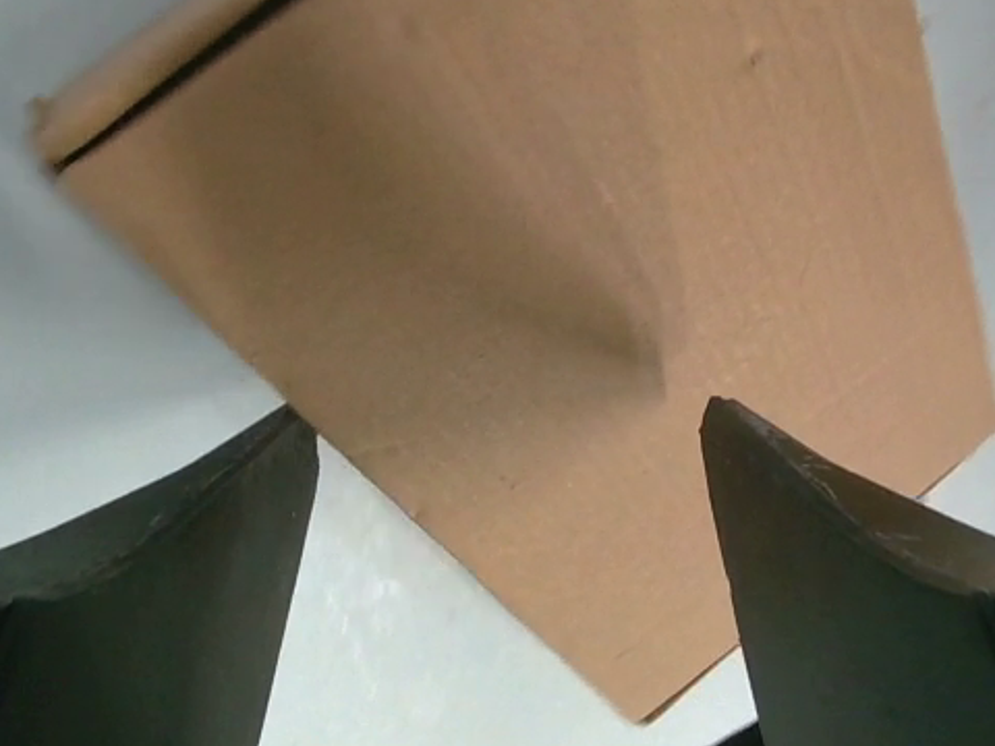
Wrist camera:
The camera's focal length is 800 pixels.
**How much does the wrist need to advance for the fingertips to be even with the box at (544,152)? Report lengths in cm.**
1.3 centimeters

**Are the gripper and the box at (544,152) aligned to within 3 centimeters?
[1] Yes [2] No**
2

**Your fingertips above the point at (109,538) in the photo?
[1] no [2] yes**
2

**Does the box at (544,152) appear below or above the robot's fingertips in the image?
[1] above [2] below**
1

